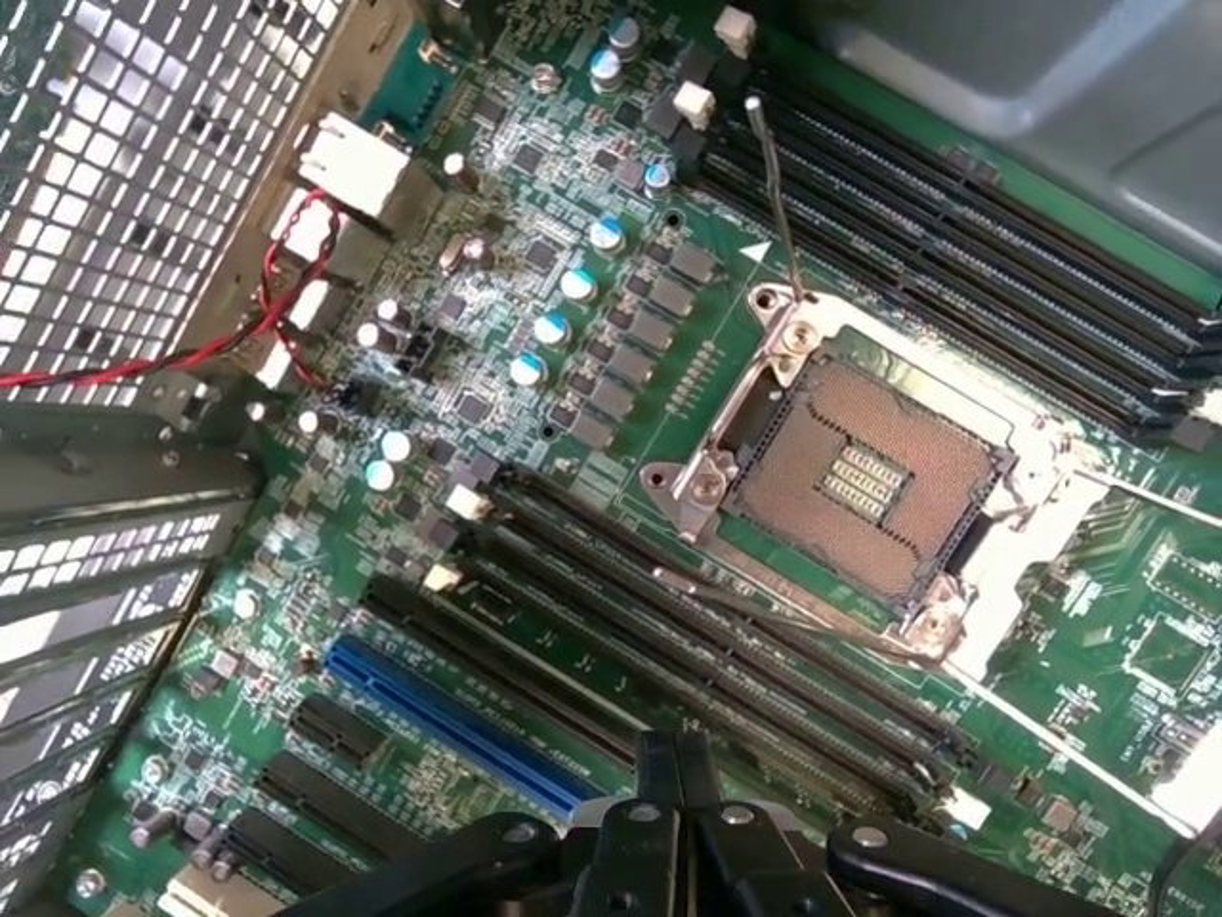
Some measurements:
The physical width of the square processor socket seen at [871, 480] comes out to 2.3 inches.
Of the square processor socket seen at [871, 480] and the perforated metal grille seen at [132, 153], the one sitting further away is the square processor socket.
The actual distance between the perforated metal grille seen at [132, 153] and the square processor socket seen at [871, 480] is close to 7.2 inches.
